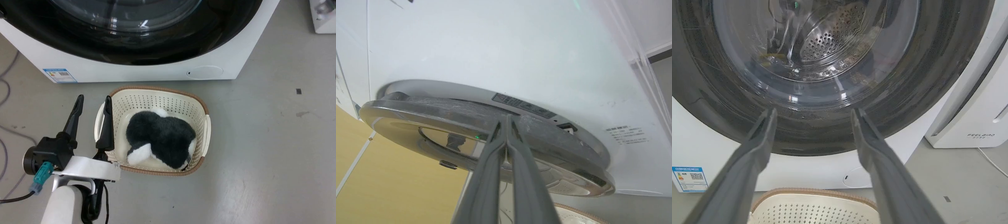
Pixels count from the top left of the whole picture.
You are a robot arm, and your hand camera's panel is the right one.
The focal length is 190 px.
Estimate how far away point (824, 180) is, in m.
0.52
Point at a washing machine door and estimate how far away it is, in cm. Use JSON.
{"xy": [688, 77], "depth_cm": 27.9}
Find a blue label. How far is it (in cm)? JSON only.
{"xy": [688, 179], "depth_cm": 45.6}
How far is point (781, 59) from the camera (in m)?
0.35
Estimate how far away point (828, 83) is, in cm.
38.2
